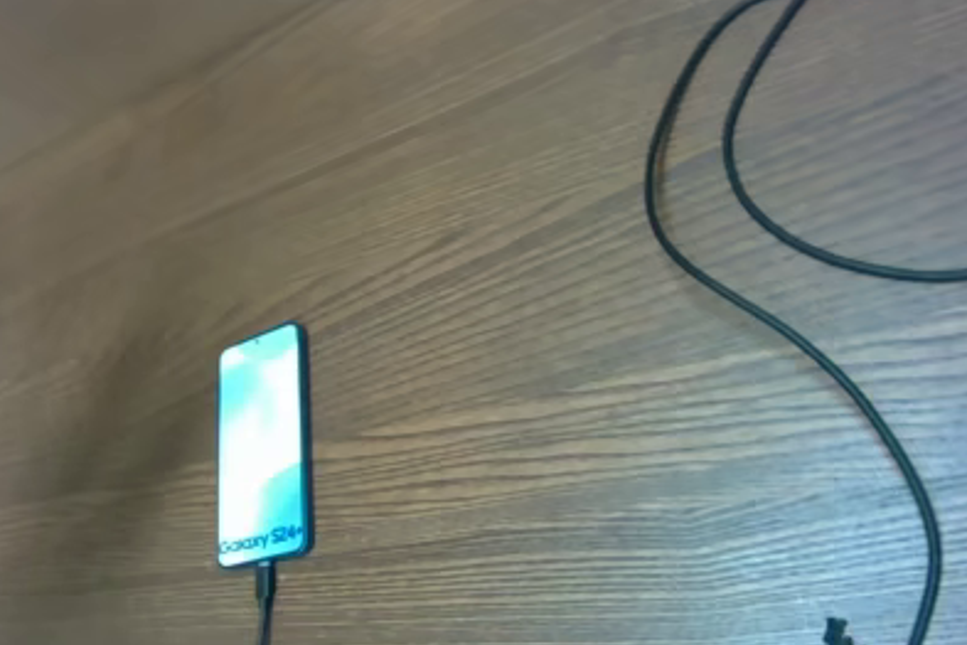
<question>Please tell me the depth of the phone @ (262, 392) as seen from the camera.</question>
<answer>54.3 centimeters</answer>
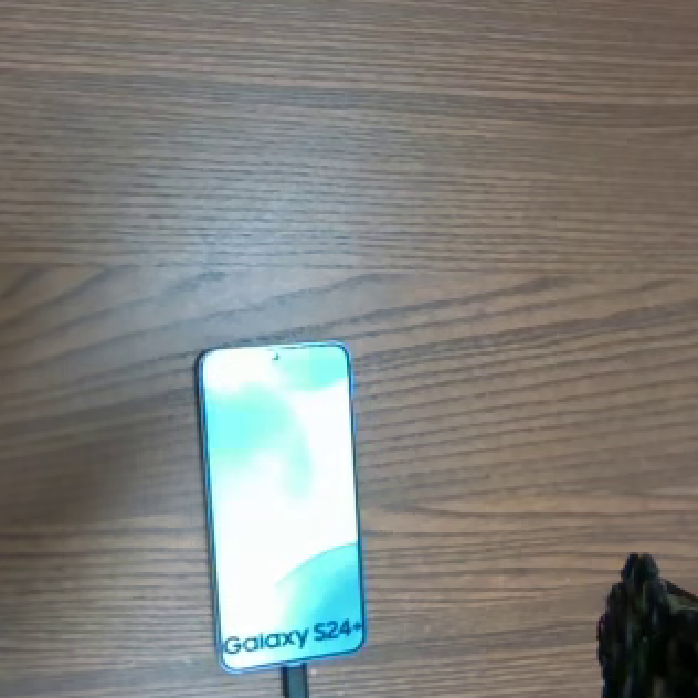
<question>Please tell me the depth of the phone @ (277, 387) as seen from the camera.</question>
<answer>34.8 centimeters</answer>
